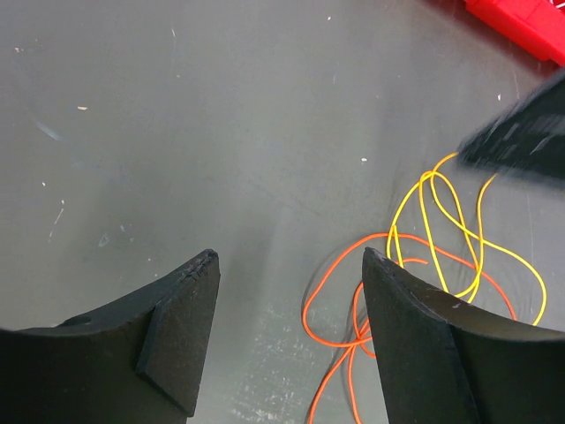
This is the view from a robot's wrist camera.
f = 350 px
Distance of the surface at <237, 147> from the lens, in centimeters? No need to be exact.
21

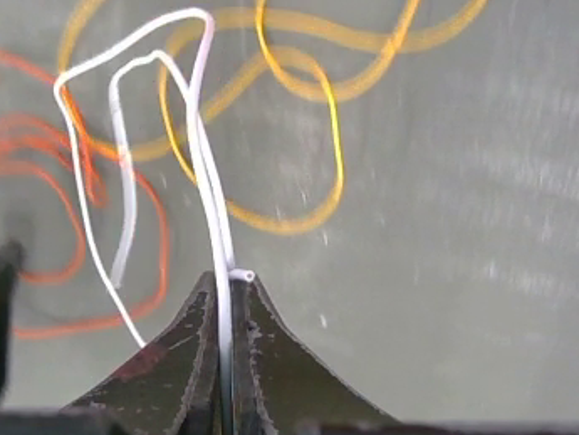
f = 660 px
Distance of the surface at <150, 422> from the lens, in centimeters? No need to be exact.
7

